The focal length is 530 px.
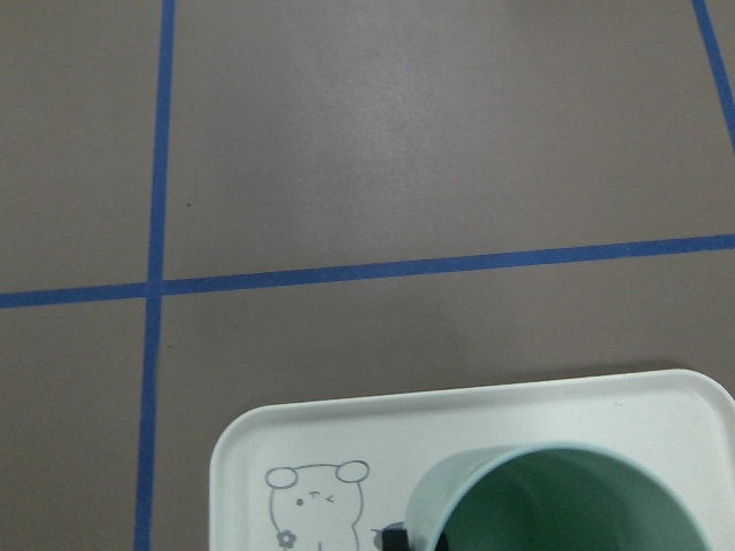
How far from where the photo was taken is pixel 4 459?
1.047 feet

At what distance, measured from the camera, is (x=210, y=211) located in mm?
359

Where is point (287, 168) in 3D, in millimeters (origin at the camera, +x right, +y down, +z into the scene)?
(-55, -73, 366)

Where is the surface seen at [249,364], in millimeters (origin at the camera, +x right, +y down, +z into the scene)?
(-74, 57, 333)

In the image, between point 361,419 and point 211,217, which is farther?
point 211,217

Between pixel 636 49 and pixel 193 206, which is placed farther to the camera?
pixel 636 49

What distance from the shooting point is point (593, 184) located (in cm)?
36.1

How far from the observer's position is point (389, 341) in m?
0.336

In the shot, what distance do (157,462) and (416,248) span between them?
20.8 centimetres

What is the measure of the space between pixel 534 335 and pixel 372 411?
0.370 ft

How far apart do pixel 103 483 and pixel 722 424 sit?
1.226ft

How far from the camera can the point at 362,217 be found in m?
0.357

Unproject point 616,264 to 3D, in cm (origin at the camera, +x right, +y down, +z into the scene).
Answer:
(16.3, -0.6, 34.7)

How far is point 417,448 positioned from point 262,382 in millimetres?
103

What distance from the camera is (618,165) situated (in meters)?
0.365

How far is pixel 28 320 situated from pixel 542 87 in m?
0.384

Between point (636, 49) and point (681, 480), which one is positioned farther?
point (636, 49)

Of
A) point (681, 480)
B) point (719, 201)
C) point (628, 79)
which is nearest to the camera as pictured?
point (681, 480)

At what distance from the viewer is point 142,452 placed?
0.320 meters

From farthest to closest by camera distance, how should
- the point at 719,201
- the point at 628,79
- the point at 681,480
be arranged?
the point at 628,79
the point at 719,201
the point at 681,480

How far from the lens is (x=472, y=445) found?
1.038 ft

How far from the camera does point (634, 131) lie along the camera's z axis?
1.218 ft

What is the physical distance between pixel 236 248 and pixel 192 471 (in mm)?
141
